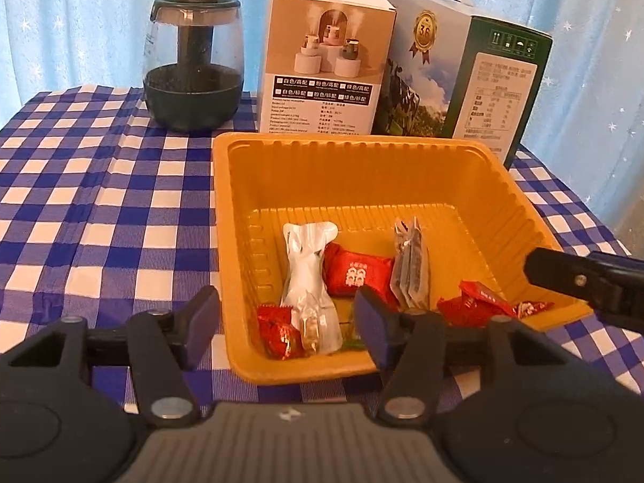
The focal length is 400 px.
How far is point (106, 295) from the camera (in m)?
0.268
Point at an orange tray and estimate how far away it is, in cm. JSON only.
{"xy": [481, 227], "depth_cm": 35.9}
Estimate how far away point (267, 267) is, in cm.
31.3
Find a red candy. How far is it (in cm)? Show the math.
Pixel: (348, 270)
Edges: (323, 267), (389, 281)
Apparent size = sqrt((389 - 323)^2 + (281 - 267)^2) = 67 px
True size ≈ 5.1 cm
Depth = focal length * true size / apparent size = 400 * 5.1 / 67 = 30.4 cm
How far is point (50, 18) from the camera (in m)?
0.685
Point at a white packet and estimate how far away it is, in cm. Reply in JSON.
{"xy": [312, 308], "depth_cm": 25.6}
